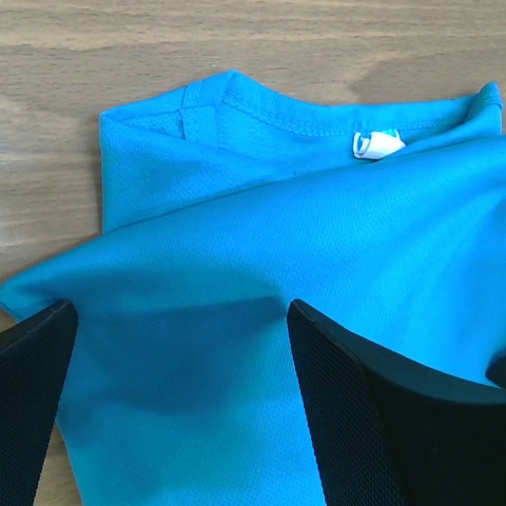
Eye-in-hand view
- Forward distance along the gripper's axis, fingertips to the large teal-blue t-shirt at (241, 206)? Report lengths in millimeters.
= 29
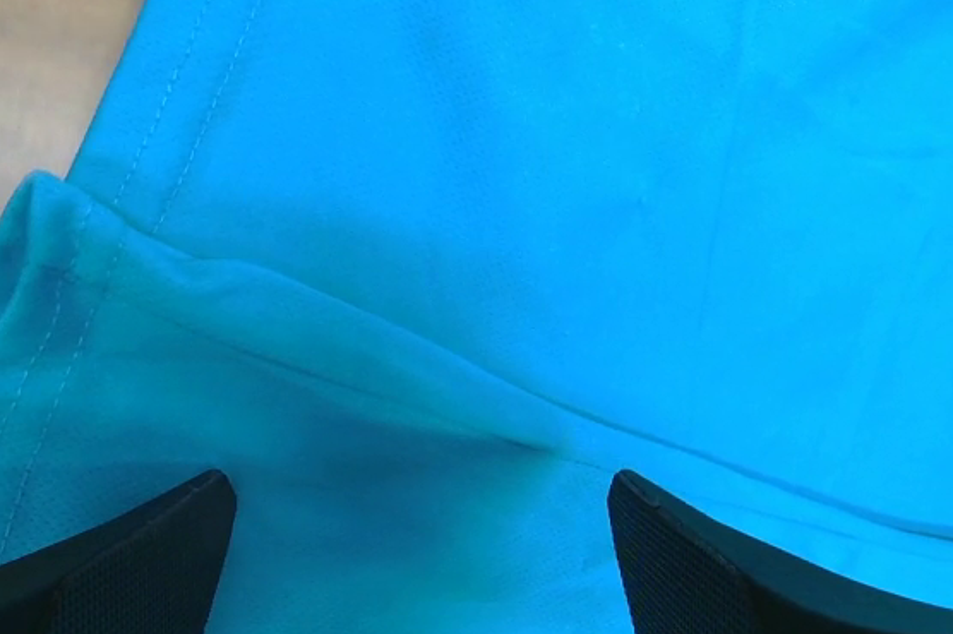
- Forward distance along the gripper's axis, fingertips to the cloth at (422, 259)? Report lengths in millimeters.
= 43
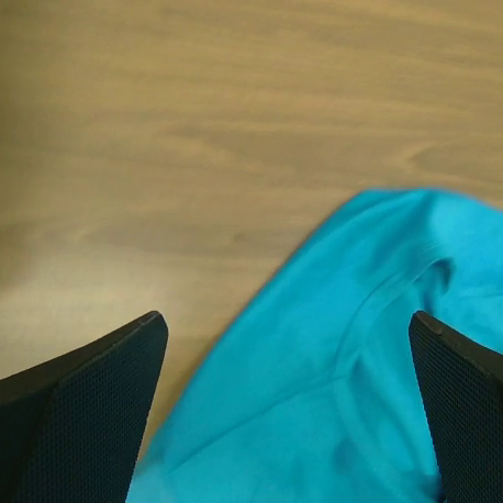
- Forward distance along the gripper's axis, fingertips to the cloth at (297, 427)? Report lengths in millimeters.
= 22
